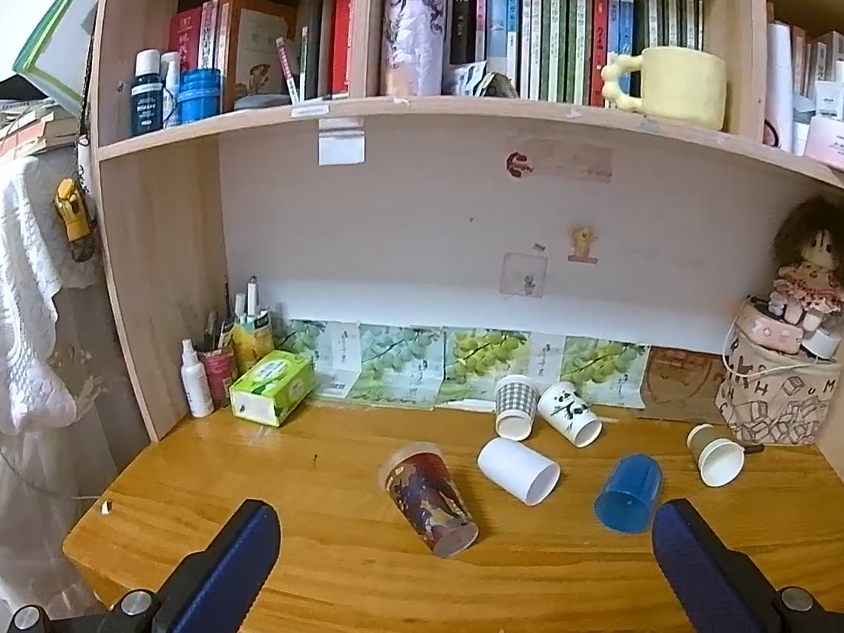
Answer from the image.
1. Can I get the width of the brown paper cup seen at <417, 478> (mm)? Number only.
64
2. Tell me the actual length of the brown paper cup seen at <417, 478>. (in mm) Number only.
131
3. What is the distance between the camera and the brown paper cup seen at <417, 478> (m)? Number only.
0.480
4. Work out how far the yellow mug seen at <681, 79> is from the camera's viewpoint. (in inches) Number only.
13.1
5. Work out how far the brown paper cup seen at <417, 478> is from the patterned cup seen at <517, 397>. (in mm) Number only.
237
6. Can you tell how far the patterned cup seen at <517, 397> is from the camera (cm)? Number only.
66.4
